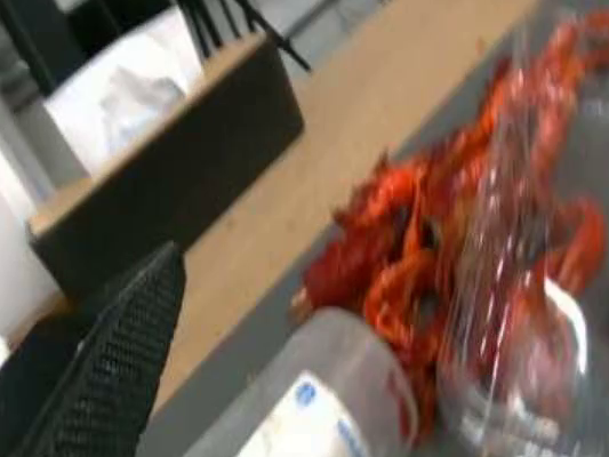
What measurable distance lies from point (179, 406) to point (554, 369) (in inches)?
8.74

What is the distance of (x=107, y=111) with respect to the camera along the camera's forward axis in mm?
475

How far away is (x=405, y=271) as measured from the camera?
0.892 feet

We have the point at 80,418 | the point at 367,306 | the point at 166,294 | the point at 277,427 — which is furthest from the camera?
the point at 367,306

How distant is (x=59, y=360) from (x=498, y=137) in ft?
0.790

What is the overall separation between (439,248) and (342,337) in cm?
10.1

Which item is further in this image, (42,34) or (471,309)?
(42,34)

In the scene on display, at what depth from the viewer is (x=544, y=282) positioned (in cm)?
22.6

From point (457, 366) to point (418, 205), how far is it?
9.3 cm

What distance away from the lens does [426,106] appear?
17.07 inches

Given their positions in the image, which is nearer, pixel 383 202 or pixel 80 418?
pixel 80 418

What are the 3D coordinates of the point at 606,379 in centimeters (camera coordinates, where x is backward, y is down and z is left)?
(-19.7, 4.3, -11.2)

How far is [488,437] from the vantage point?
0.663ft

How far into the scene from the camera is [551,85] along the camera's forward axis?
1.005 ft

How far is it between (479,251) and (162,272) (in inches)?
6.78

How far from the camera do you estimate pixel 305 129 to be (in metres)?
0.529

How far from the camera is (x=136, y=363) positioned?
101mm

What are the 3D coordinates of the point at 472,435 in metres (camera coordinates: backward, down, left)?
(-0.212, 0.060, -0.065)

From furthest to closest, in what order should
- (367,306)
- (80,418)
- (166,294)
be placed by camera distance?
(367,306) → (166,294) → (80,418)

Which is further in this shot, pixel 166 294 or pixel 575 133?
pixel 575 133

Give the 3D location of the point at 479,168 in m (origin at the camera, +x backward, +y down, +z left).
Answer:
(-0.282, -0.024, -0.092)

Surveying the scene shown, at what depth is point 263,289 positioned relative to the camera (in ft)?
1.248

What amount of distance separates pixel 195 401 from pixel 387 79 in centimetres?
29.0
